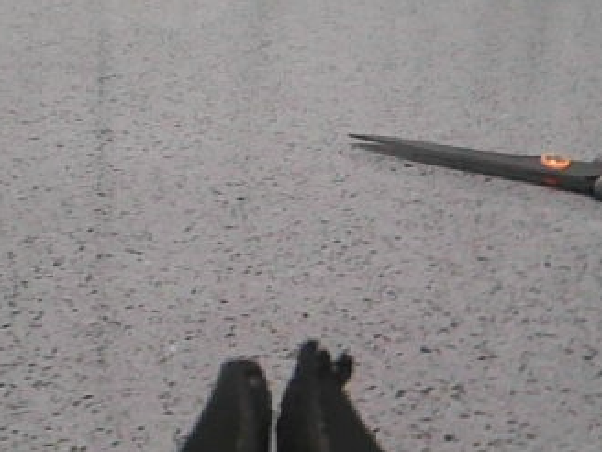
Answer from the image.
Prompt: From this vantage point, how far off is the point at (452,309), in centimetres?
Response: approximately 28.0 centimetres

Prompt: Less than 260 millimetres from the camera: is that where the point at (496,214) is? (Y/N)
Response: N

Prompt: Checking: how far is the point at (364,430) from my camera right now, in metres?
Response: approximately 0.096 metres

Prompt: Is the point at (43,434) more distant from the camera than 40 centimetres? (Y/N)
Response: N

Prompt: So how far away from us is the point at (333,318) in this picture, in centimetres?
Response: approximately 27.2 centimetres

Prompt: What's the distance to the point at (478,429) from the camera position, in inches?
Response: approximately 9.2 inches

